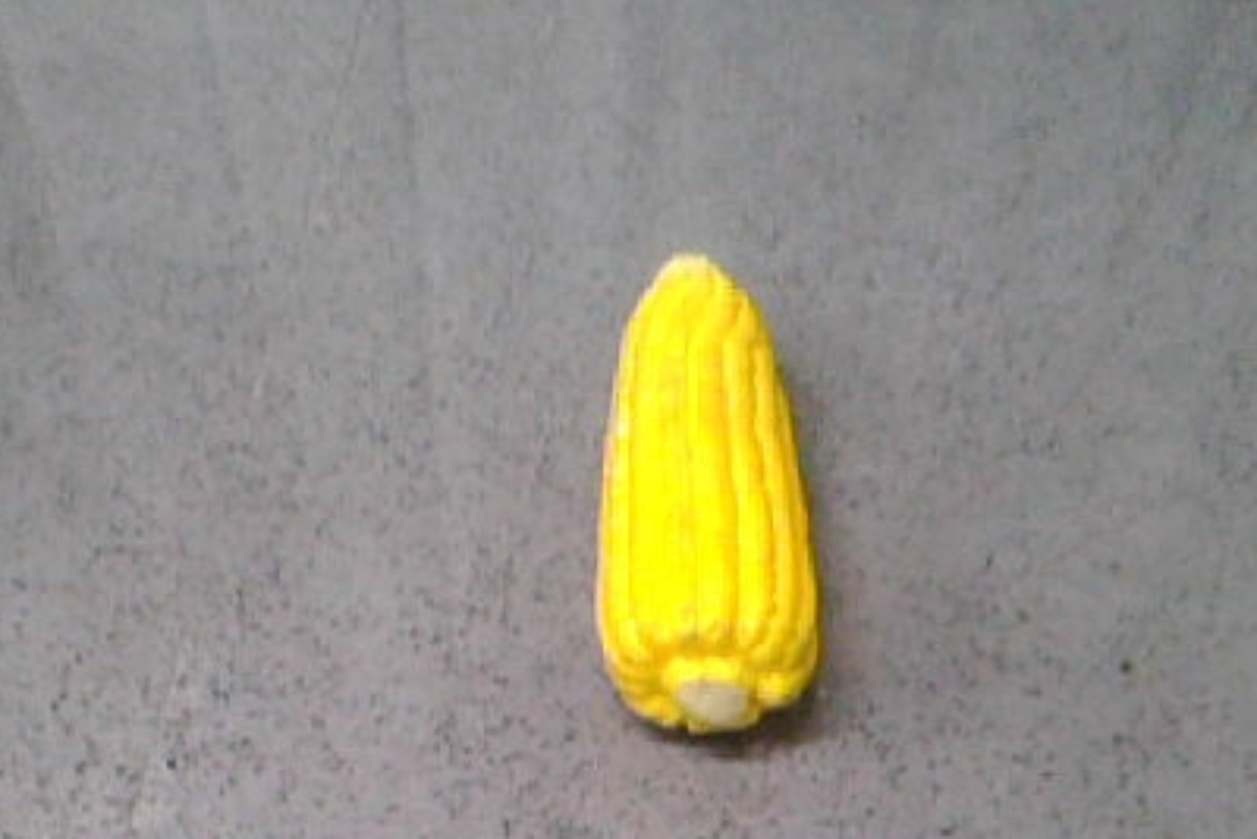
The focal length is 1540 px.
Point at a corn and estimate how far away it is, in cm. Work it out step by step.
Position in the image: (702, 567)
Edge pixels: (601, 493), (802, 493)
Apparent size = 802 - 601 = 201 px
Physical size ≈ 4.9 cm
Depth = focal length · physical size / apparent size = 1540 · 4.9 / 201 = 37.5 cm
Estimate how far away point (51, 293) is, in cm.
53.1
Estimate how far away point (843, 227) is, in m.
0.536
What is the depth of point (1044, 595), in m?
0.404
